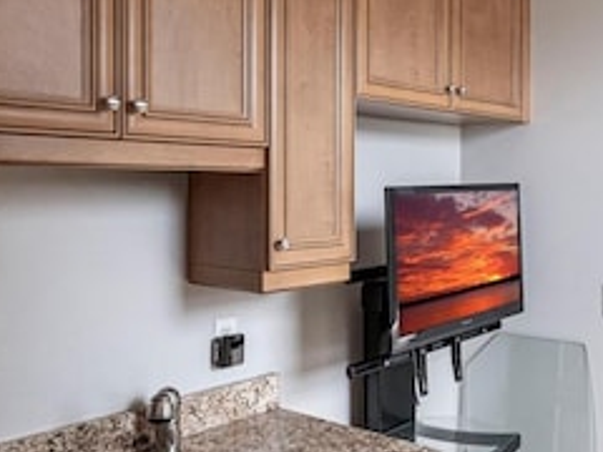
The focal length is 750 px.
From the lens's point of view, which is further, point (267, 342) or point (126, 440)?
point (267, 342)

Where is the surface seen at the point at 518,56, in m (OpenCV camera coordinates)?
(0.81, -0.63, 2.67)

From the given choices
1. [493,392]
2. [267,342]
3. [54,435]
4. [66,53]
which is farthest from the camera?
[493,392]

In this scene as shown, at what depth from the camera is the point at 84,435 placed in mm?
1886

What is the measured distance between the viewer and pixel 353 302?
8.41ft

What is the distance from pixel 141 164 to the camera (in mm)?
1638

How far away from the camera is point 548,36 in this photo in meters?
2.66

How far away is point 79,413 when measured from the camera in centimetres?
190

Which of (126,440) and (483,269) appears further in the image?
(483,269)

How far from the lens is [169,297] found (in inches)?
81.3

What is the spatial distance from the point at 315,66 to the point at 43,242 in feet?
2.52

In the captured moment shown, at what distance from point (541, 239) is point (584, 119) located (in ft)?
1.58

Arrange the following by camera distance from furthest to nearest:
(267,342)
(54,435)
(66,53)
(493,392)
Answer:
(493,392)
(267,342)
(54,435)
(66,53)

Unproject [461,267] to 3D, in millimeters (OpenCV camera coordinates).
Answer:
(512, 130, 2325)

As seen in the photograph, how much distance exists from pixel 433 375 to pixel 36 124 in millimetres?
1879

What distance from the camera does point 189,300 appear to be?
2106 millimetres

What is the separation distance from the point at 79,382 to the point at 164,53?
81 cm

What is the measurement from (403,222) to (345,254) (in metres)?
0.20

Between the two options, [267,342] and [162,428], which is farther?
[267,342]

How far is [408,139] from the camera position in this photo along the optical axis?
2.74 meters

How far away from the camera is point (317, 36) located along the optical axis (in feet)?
6.40

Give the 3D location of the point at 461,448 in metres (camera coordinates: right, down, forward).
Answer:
(0.54, 0.73, 2.44)

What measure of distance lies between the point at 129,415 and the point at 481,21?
5.38 feet
